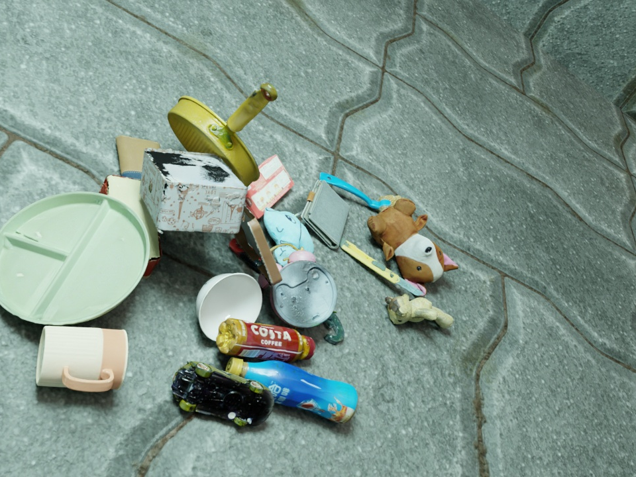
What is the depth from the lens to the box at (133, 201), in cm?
99.1
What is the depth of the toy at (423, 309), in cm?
122.5
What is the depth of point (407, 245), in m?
1.221
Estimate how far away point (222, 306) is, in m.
0.959
